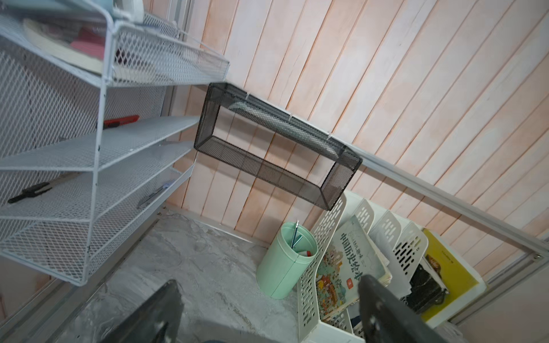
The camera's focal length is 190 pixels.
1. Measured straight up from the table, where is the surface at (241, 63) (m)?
Measured up from the table, the surface at (241, 63) is at 0.429 m.
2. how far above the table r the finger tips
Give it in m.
To bring its tips level with the table, the hand must descend 0.356 m.
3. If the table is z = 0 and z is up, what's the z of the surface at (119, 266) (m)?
The surface at (119, 266) is 0.000 m above the table.
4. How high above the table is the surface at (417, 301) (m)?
Measured up from the table, the surface at (417, 301) is at 0.144 m.
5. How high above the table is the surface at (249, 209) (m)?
Measured up from the table, the surface at (249, 209) is at 0.074 m.
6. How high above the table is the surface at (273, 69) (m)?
Relative to the table, the height of the surface at (273, 69) is 0.446 m.
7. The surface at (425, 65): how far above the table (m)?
Measured up from the table, the surface at (425, 65) is at 0.589 m.
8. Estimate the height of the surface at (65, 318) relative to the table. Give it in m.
Measured up from the table, the surface at (65, 318) is at 0.000 m.
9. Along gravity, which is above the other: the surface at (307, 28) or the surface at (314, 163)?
Of the surface at (307, 28) and the surface at (314, 163), the surface at (307, 28) is higher.
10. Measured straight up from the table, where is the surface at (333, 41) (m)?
Measured up from the table, the surface at (333, 41) is at 0.546 m.
